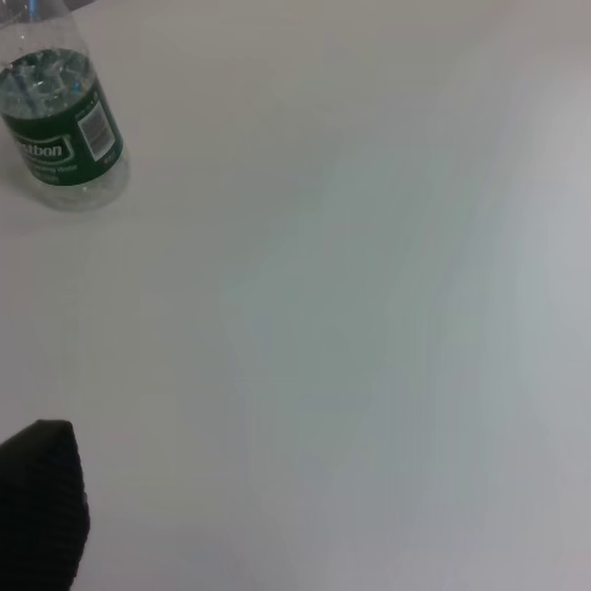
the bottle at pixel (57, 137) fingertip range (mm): 364
